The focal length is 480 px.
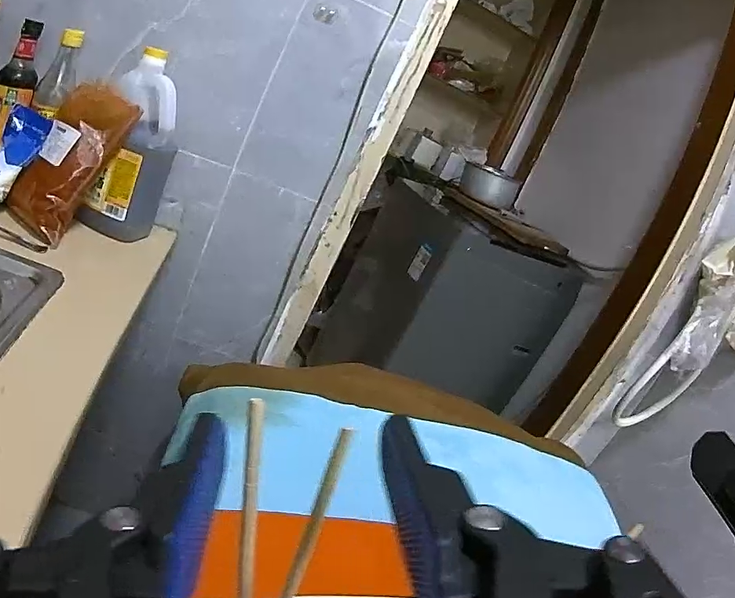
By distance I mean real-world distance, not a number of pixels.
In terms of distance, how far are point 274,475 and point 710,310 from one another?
897 millimetres

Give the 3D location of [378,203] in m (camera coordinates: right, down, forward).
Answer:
(0.046, -0.382, 1.919)

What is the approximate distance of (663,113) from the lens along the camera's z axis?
1.21m

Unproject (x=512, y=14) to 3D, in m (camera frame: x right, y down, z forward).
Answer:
(0.655, -1.199, 1.747)

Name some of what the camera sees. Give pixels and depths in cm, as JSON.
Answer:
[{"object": "striped cloth", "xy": [363, 555], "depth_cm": 32.1}]

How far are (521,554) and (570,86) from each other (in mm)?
2046

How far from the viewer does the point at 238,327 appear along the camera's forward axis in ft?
2.54

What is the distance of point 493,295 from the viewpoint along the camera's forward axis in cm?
126.3

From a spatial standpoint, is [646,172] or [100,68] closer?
[100,68]

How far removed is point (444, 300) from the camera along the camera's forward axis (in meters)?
1.23

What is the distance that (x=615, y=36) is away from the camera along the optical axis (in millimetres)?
1487

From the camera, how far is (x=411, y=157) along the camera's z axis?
1.91 meters

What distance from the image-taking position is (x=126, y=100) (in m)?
0.51

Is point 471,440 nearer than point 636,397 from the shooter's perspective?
Yes

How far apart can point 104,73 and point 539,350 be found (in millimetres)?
1327

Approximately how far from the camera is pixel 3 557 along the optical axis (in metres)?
0.06

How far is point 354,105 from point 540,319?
941mm

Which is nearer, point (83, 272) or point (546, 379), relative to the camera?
point (83, 272)
